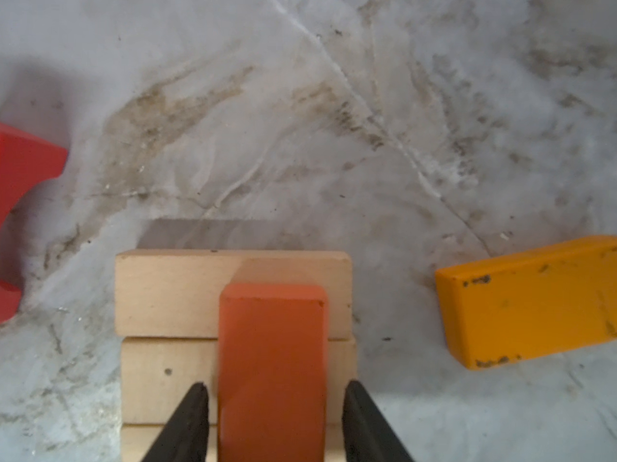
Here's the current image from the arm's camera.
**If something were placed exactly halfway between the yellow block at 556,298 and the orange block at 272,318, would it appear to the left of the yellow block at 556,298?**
Yes.

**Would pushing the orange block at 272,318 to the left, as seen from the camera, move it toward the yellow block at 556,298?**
No.

